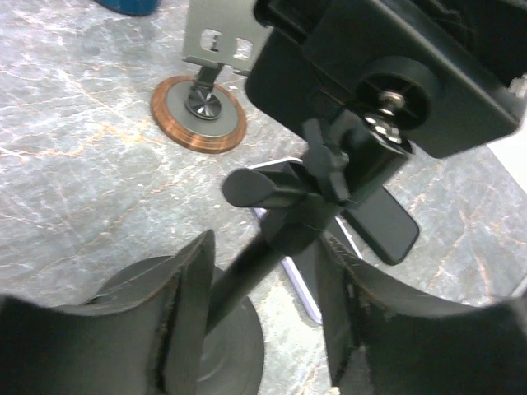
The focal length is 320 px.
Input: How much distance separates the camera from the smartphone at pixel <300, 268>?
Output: 26.8 centimetres
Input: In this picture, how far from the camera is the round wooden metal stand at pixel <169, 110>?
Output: 28.8 centimetres
